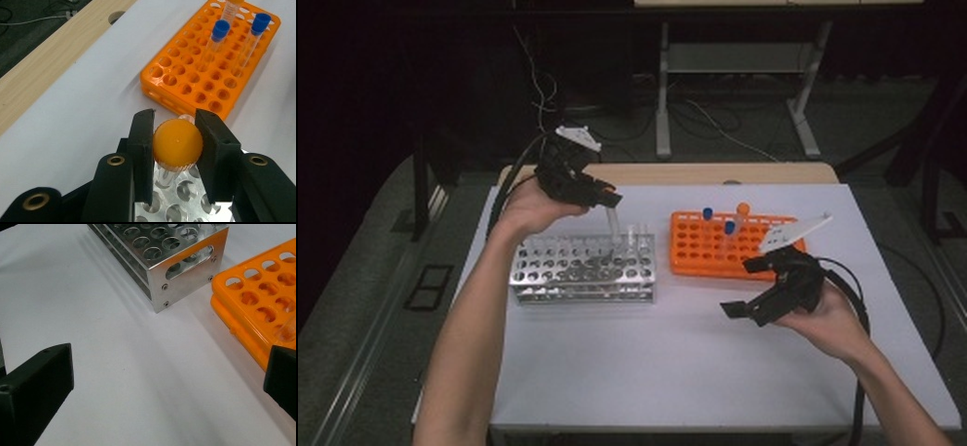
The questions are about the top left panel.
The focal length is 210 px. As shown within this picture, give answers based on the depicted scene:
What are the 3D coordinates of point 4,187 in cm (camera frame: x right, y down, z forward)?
(-17.3, 9.2, 25.8)

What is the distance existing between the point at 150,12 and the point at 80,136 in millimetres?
275

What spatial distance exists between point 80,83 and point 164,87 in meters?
0.14

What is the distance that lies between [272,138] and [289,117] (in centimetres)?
5.1

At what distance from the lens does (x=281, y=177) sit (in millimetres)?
61

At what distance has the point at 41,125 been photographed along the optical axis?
0.30 metres

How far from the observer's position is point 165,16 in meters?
0.41

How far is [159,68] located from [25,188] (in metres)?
0.22

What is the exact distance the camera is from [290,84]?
33.9cm

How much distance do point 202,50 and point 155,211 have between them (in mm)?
228

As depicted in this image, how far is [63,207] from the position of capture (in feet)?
0.20

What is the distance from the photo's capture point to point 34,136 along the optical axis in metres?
0.29

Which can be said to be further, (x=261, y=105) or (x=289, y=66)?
(x=289, y=66)

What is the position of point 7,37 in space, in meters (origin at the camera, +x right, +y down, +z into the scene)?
(-0.849, -0.444, 1.300)

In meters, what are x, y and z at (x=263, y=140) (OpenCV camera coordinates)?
(0.163, 0.042, 0.292)

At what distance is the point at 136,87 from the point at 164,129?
0.801ft

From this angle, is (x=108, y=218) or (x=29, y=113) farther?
(x=29, y=113)

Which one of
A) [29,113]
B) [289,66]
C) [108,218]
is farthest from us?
[289,66]

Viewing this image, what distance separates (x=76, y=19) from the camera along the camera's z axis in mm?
433

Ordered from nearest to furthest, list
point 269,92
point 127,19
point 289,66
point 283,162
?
point 283,162
point 269,92
point 289,66
point 127,19

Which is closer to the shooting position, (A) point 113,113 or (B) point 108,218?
(B) point 108,218

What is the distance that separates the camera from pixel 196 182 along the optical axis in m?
0.19

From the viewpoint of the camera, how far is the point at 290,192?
0.06 m
